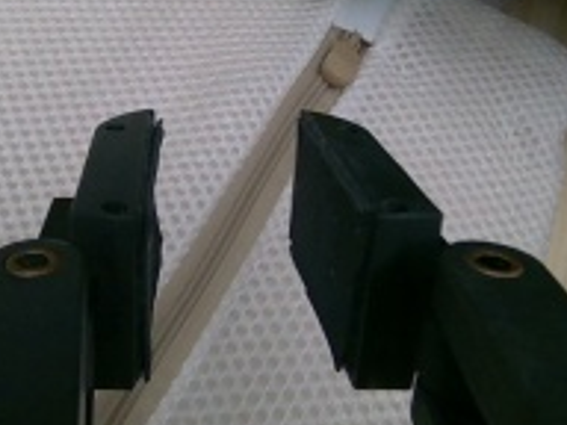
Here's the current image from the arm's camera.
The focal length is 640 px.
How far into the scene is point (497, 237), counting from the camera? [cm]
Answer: Approx. 19.9 centimetres.
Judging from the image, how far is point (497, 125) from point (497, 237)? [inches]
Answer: Approx. 1.6 inches.
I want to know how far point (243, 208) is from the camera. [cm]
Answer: Approx. 17.3 centimetres.
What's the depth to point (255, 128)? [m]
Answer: Approx. 0.182 metres.
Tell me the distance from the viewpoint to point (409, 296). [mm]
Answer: Approx. 84 millimetres.
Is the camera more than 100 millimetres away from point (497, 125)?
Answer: Yes.
